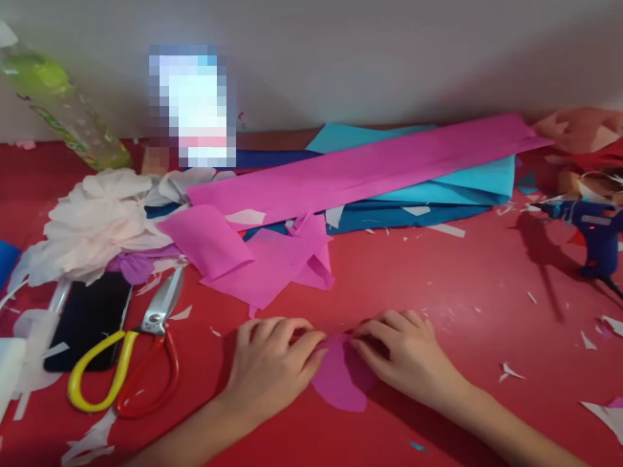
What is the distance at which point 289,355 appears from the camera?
0.825 ft

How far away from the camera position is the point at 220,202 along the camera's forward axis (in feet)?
1.337

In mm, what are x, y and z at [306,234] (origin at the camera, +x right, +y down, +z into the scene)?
(-8, 4, 385)

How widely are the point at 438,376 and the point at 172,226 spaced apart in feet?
1.196

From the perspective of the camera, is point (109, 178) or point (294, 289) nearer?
point (294, 289)

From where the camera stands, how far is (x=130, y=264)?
0.352 metres

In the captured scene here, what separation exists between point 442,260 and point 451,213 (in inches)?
3.80

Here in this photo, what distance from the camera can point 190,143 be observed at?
0.479 meters

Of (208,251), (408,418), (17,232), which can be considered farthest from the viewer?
(17,232)

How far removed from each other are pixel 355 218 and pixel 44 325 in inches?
16.25

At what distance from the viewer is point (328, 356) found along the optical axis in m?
0.298

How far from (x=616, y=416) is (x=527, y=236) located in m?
0.269

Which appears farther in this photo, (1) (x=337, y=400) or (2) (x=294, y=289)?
(2) (x=294, y=289)

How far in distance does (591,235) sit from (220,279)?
0.439m

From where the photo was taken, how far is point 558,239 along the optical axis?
42.1 centimetres

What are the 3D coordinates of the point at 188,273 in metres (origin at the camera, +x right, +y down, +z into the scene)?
(-0.155, 0.068, 0.361)

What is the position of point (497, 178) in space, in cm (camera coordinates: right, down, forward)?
(24.4, -9.2, 43.7)

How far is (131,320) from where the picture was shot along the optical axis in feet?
1.021

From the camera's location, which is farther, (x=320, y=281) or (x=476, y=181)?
(x=476, y=181)

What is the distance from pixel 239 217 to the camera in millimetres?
395

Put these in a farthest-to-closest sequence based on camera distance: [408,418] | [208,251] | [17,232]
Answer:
1. [17,232]
2. [208,251]
3. [408,418]

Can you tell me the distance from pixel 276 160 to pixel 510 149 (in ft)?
1.035

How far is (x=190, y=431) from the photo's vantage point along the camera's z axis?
0.698 ft
